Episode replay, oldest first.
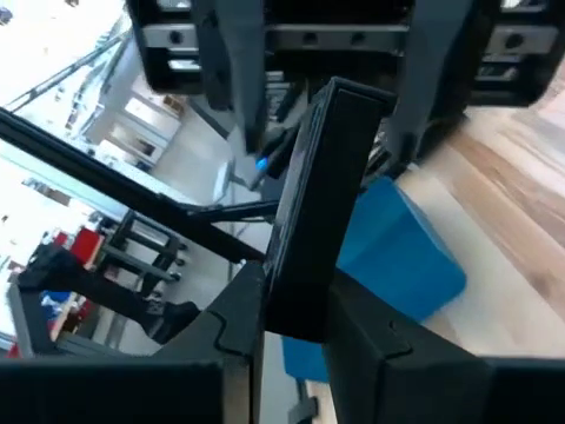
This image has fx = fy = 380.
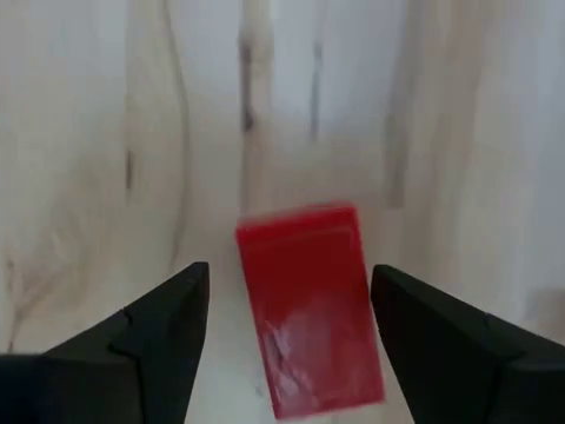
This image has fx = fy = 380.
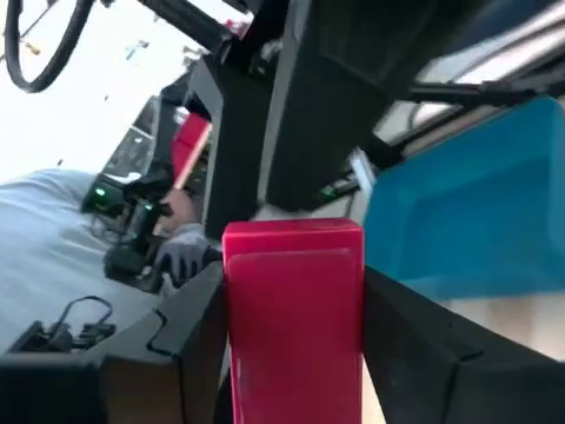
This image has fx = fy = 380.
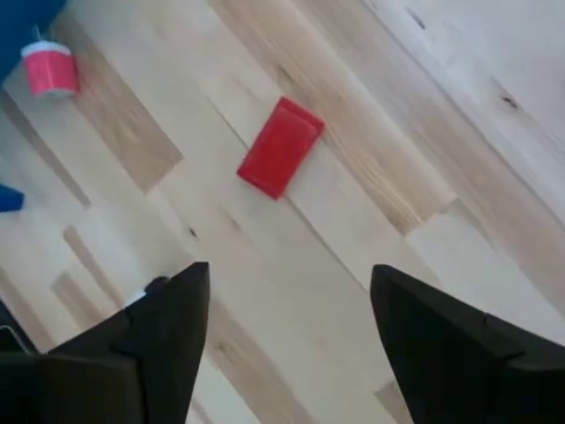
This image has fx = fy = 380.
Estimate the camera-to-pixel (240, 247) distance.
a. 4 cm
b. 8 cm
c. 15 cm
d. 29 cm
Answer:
d.
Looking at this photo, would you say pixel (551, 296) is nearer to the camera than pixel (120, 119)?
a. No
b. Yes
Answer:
b.
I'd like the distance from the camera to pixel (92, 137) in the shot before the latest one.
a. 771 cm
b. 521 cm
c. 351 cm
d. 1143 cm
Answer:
c.
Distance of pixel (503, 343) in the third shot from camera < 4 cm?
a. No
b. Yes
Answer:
a.
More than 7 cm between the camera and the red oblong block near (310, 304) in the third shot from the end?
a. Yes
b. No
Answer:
a.
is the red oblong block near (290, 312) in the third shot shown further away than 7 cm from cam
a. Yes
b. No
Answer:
a.
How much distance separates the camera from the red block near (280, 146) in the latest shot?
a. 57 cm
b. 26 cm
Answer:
b.
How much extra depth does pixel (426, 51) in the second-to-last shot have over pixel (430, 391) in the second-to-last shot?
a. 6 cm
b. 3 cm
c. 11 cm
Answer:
b.
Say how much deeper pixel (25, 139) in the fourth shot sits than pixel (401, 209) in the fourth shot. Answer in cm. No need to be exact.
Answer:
5 cm
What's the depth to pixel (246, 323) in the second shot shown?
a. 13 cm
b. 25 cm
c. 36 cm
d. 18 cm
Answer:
a.
